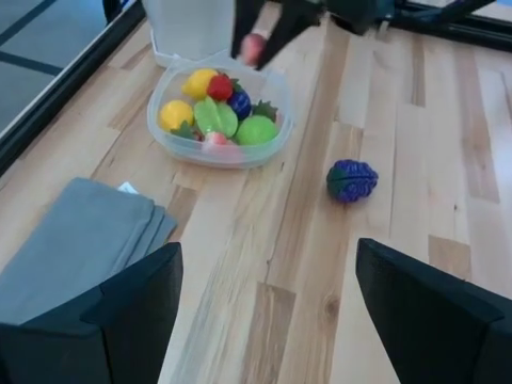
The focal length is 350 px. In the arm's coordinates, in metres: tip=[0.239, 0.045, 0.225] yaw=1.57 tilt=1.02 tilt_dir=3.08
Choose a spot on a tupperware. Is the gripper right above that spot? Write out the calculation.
Tupperware: at (219, 112)
Where the gripper would land: below the image
Error right in the image ≈ -0.015 m
Error up in the image ≈ 0.288 m
Image right, in the arm's axes = (cos(yaw), sin(yaw)) = (cos(1.57), sin(1.57)) = (0.001, 1.000)
Image up, in the arm's axes = (-sin(yaw), cos(yaw)) = (-1.000, 0.001)
Move = error right × image right + error up × image up = -0.015 × (0.001, 1.000) + 0.288 × (-1.000, 0.001) = (-0.288, -0.015) m
Goal = tip + move = (0.239, 0.045) + (-0.288, -0.015) = (-0.049, 0.030) m
Distance to move = √((-0.288)² + (-0.015)²) = 0.288 m
Lined up (within 0.02 m)? 0.288 ≥ 0.02, so no
